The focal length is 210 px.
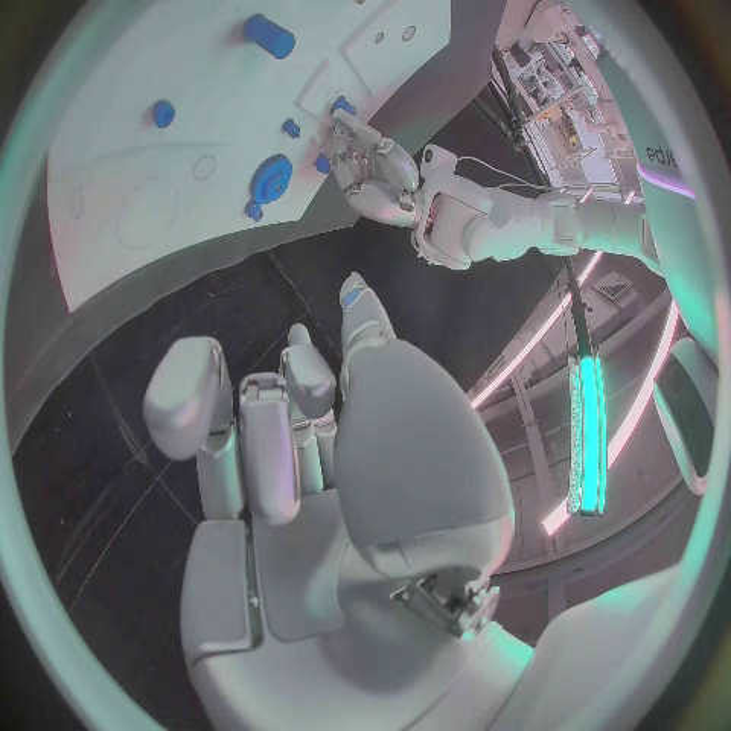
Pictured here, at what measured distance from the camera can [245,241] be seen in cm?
29.2

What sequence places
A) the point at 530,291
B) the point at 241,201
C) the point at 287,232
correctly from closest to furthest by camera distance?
the point at 241,201 → the point at 287,232 → the point at 530,291

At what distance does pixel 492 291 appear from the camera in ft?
3.52

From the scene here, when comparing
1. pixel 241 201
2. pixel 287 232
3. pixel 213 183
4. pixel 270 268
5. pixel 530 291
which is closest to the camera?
pixel 213 183

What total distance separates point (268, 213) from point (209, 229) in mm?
117

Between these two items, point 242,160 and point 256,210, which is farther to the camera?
point 256,210

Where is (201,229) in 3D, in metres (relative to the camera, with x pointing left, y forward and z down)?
(0.189, 0.183, -0.131)

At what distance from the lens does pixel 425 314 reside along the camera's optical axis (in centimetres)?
109.7

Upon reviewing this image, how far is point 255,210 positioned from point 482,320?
1278 millimetres

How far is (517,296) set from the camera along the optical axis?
3.577ft

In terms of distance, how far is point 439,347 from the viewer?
116.9 cm

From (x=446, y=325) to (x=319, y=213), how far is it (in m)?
0.92

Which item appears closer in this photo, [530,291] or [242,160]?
[242,160]

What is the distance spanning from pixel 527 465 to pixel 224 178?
3.44 meters

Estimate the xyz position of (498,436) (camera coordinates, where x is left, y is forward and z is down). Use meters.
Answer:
(-2.053, 2.557, 0.841)

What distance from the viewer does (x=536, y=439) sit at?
1867mm

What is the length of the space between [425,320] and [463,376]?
1.413 ft

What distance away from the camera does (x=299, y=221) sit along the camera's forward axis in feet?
1.31

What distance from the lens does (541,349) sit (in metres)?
2.52

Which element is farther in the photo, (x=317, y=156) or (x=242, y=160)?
(x=317, y=156)

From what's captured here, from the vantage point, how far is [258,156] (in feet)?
0.56

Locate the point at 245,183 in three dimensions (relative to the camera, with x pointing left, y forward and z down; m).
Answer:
(0.138, 0.190, -0.177)

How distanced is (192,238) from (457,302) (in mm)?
1195
